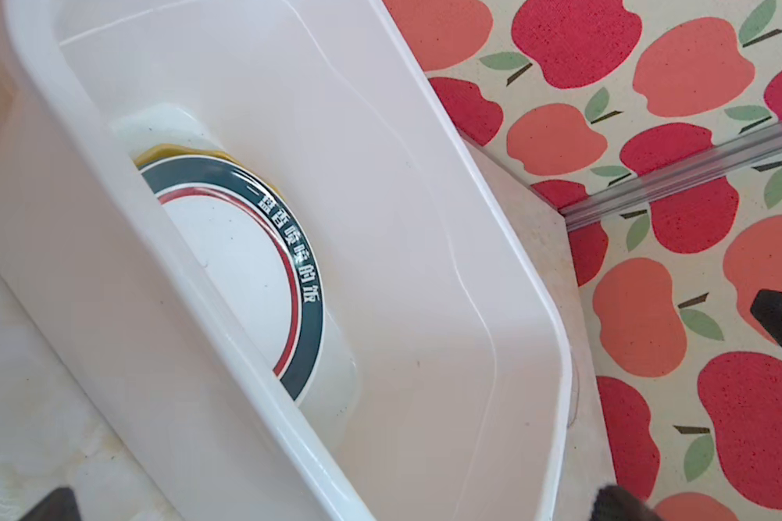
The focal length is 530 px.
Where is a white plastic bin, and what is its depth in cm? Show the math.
Pixel: (217, 14)
Edges: (100, 409), (486, 187)
Size in the image = √((486 − 100)² + (409 − 187)²) = 445 px
Actual size ≈ 26.1 cm
Depth = focal length × actual size ÷ size in the image = 530 × 26.1 ÷ 445 = 31.1 cm
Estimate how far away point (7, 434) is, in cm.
27.2
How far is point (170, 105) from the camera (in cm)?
40.4
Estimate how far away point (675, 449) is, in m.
0.76
